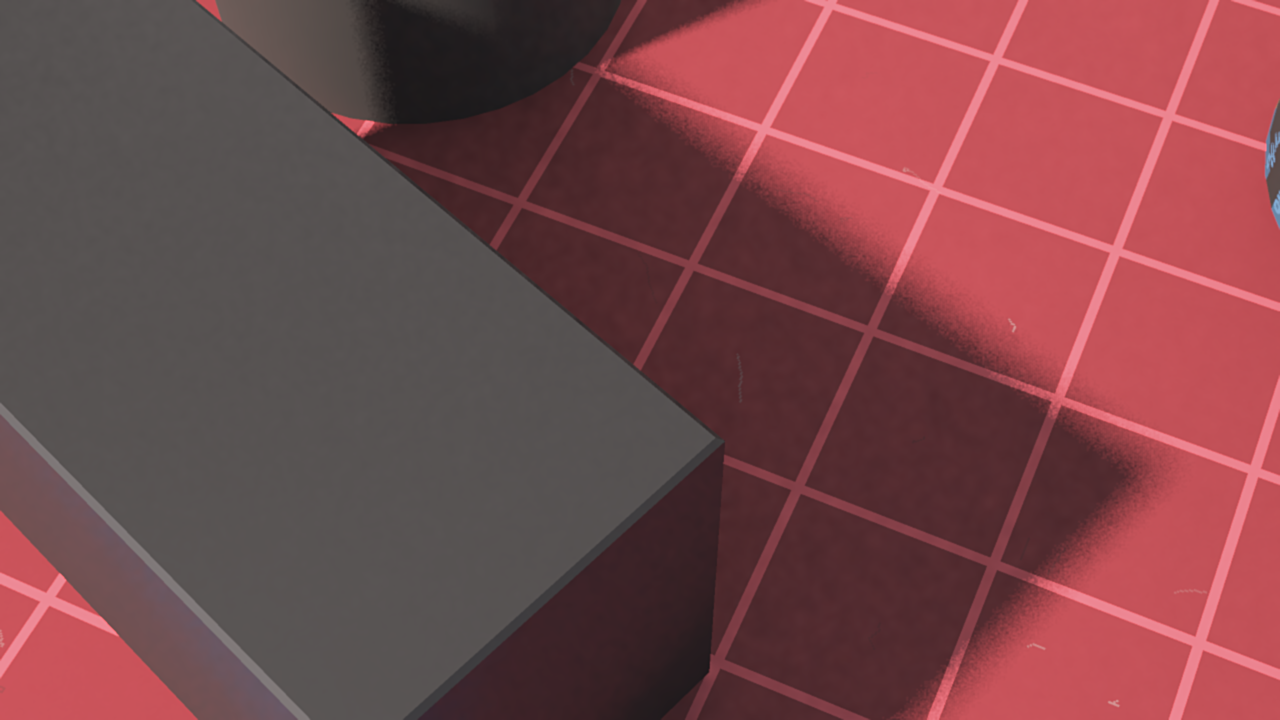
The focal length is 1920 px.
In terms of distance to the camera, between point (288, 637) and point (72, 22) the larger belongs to point (72, 22).
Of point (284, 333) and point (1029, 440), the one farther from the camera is point (1029, 440).
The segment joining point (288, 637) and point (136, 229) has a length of 60 mm.
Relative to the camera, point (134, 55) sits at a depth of 252 mm.
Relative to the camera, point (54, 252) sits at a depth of 235 mm.
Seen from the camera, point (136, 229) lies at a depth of 237 mm.
